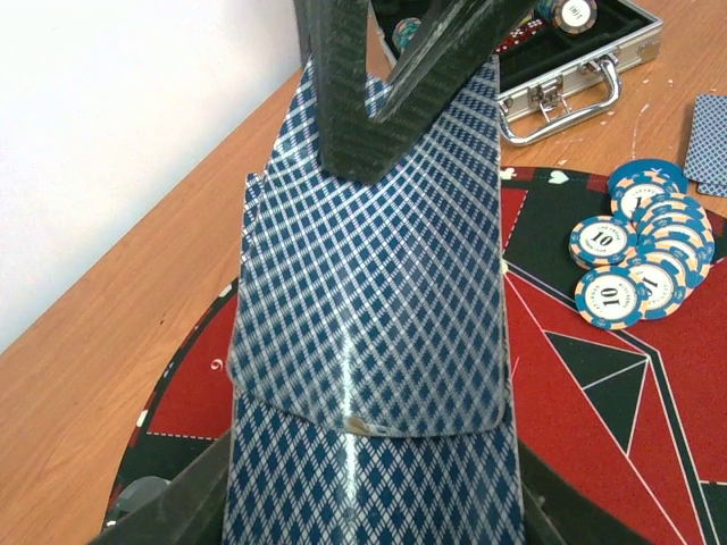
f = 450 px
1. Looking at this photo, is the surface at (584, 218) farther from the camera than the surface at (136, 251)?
no
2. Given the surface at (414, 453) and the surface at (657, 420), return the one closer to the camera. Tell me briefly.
The surface at (414, 453), by the look of it.
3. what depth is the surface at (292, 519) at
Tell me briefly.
0.066 meters, roughly.
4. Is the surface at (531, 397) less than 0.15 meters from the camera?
no
